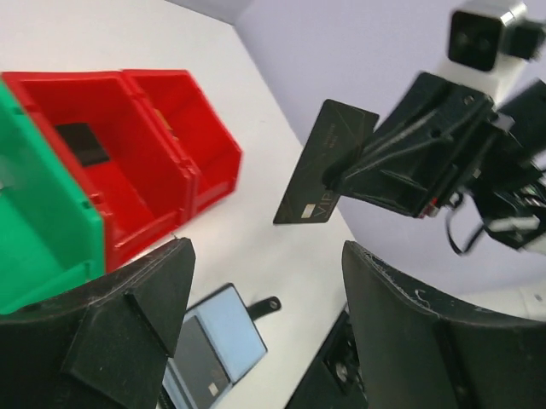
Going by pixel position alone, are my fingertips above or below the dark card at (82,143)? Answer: below
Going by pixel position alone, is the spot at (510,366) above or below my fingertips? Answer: below
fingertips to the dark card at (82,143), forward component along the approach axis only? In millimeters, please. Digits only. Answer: 198
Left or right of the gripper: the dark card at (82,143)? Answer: left
